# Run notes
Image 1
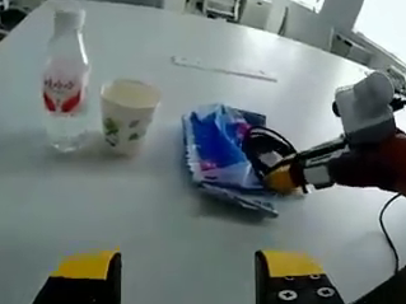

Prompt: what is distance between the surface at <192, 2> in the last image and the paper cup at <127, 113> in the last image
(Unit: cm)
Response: Straight line: 365.1 cm.

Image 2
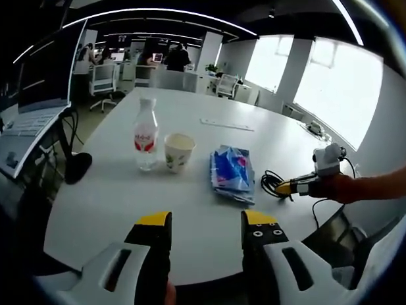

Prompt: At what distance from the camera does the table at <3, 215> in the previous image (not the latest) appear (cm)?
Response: Roughly 21.4 cm from the viewpoint.

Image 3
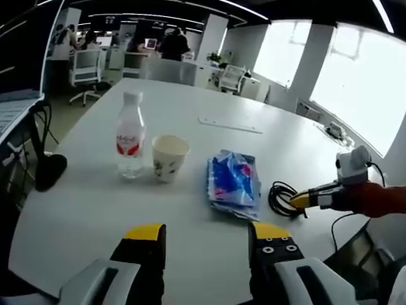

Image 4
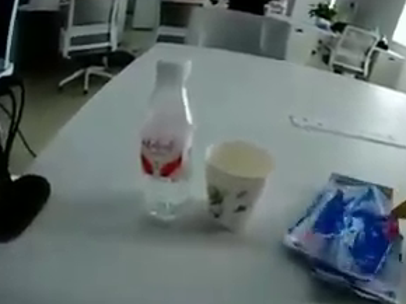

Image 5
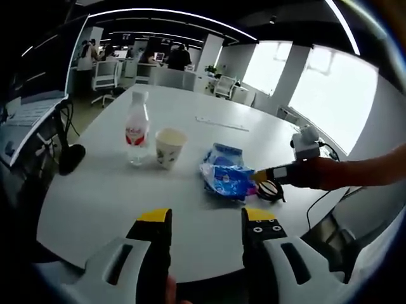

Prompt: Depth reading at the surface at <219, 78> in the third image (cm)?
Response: Roughly 320.3 cm from the viewpoint.

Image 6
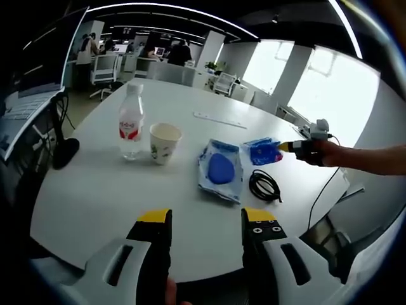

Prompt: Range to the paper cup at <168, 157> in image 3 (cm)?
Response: That's 28.8 cm.

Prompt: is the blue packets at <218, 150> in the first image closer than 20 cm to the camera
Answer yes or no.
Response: no

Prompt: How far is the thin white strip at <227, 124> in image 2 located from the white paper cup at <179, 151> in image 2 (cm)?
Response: I'd say 44.1 cm.

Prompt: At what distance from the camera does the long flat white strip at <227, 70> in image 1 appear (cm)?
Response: Depth: 65.2 cm.

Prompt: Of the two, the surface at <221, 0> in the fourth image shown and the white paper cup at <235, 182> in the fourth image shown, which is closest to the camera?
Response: The nearer one is the white paper cup at <235, 182> in the fourth image shown.

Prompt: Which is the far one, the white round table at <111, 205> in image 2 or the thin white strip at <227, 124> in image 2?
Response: The thin white strip sits farther back.

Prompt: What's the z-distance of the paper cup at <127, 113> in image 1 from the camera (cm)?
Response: Maybe 28.6 cm.

